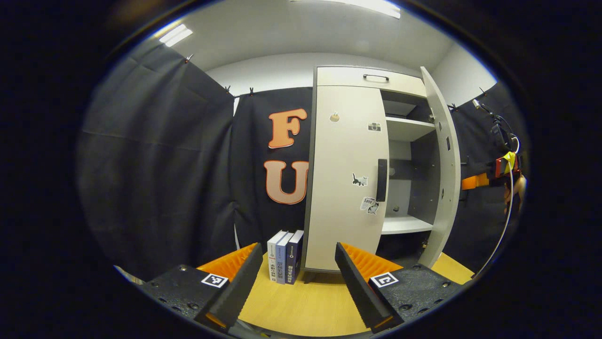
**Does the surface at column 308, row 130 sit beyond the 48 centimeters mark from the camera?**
yes

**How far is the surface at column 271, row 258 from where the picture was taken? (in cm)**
52.6 centimeters

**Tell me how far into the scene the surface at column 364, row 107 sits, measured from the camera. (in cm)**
47.3 centimeters

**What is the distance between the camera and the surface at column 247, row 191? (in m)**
1.039 meters

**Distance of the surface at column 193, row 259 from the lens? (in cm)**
57.3 centimeters

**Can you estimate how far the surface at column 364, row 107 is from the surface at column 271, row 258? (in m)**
0.771 meters

